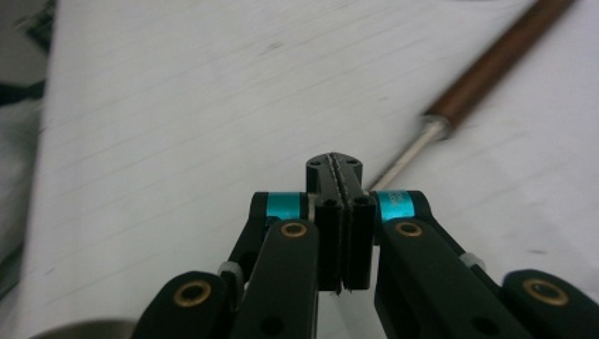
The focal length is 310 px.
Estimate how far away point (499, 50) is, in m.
0.151
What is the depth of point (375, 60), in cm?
17.4
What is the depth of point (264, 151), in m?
0.156
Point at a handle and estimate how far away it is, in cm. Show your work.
Location: (495, 64)
Endpoints: (489, 48), (509, 68)
Size in pixels = √((509 − 489)² + (68 − 48)²) = 28 px
Real size ≈ 1.4 cm
Depth = focal length × real size / size in pixels = 310 × 1.4 / 28 = 15.5 cm
